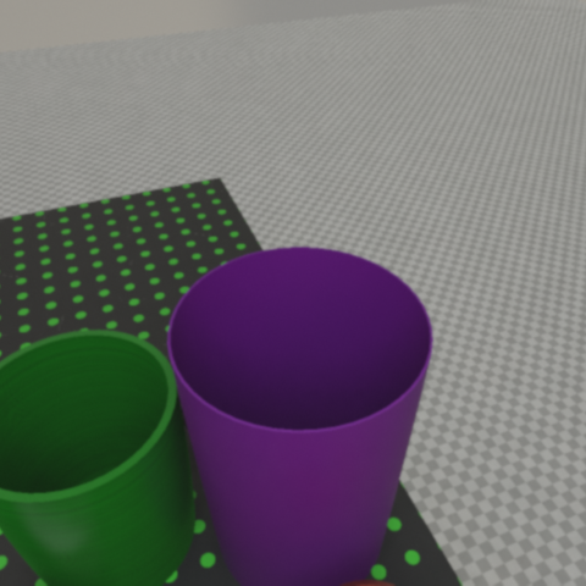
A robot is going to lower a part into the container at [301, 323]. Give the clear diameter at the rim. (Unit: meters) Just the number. 0.13
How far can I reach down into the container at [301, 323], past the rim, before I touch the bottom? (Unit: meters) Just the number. 0.20
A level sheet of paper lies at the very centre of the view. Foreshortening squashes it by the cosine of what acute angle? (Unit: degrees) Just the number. 49
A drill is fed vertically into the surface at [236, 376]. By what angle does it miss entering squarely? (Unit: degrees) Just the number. 88
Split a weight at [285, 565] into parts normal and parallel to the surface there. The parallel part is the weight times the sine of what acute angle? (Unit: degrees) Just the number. 88
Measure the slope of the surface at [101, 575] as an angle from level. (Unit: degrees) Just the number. 87
